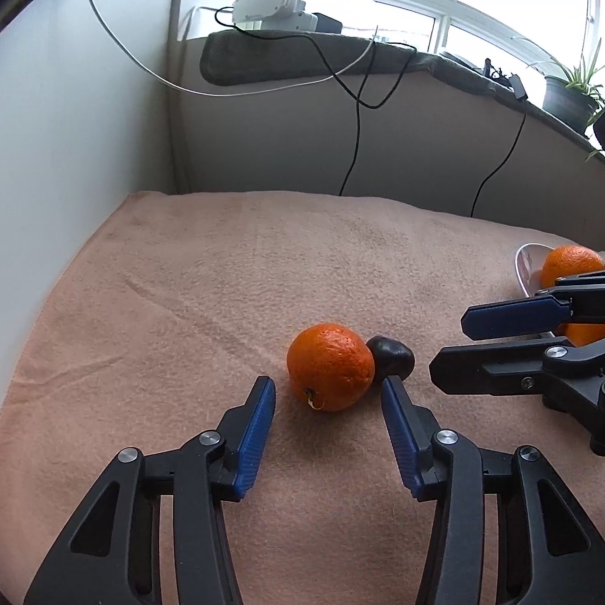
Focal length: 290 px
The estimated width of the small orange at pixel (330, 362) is 4 cm.
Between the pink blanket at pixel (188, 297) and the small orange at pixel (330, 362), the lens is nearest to the small orange.
